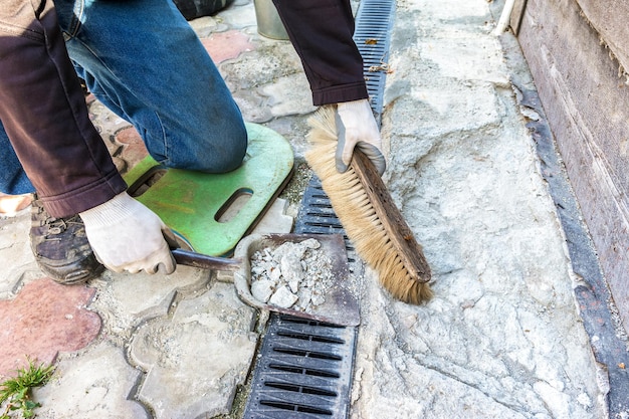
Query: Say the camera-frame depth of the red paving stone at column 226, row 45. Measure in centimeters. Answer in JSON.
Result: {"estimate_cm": 182.7}
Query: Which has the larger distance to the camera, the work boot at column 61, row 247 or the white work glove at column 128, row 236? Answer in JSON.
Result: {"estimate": "work boot"}
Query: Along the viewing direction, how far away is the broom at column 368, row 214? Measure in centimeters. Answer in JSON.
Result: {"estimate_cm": 103.1}
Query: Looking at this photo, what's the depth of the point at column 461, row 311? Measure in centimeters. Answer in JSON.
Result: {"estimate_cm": 99.3}
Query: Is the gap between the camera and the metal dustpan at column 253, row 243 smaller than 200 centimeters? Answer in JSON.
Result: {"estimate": true}
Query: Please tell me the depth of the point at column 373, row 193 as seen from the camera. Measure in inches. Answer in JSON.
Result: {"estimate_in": 40.1}
